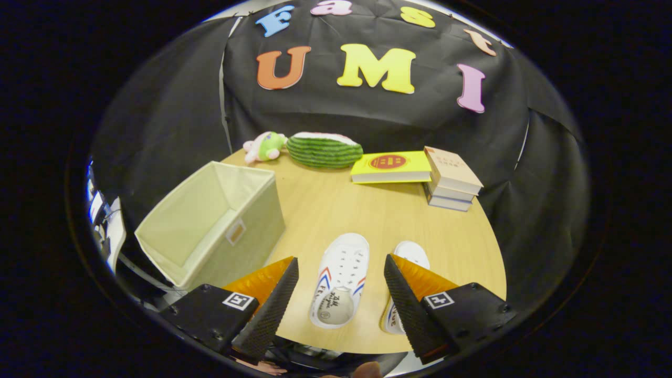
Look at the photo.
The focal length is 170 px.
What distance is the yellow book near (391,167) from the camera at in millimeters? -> 537
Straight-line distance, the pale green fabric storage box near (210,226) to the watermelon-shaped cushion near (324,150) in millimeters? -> 450
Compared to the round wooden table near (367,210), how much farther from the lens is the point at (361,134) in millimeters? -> 296
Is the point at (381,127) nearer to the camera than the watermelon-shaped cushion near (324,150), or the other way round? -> watermelon-shaped cushion near (324,150)
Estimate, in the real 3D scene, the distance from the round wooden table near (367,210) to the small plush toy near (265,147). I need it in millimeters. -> 463
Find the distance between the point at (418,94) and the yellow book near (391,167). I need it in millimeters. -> 443
